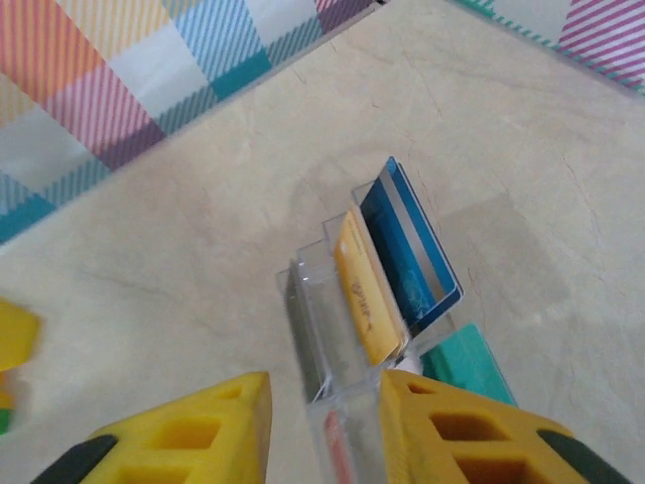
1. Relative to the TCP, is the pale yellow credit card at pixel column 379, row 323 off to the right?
Yes.
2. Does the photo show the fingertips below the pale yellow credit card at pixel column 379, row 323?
Yes.
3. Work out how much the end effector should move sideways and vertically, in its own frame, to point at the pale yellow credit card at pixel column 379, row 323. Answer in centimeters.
Move 3.1 cm right and 6.1 cm down.
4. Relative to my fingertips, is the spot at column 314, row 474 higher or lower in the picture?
In the picture, the spot at column 314, row 474 appears lower than the fingertips.
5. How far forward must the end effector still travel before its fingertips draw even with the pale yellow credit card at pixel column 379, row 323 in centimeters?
Estimated 10.5 cm.
